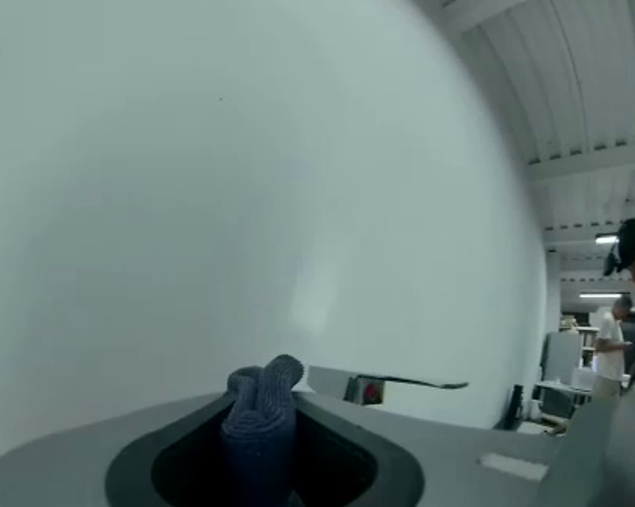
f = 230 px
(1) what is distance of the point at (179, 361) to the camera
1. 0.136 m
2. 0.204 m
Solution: 1
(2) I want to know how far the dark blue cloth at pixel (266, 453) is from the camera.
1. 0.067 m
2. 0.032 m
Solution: 1
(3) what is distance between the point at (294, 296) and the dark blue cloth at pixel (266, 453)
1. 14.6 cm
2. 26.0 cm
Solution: 1
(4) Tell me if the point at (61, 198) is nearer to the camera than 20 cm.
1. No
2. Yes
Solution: 2
